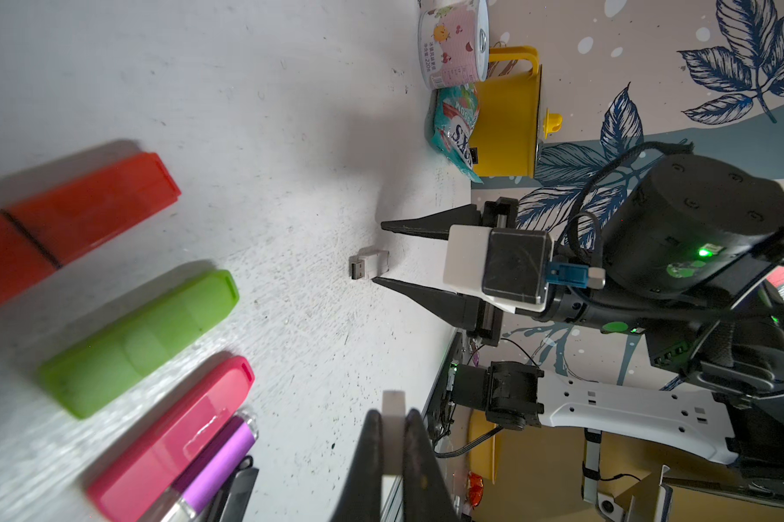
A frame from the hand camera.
How much should the end effector move right or left, up or down, and forward or back to get to the small white cover at [392, 397]? Reply in plain English.
0 mm right, 5 mm up and 4 mm forward in the gripper frame.
Would a 80 mm advance of the TCP along its approach vector fall short of the small drive at [369, 269]?
Yes
Left or right: which way must the jaws travel to line up with the small drive at [369, 269]? Tell me briefly.
Easy: left.
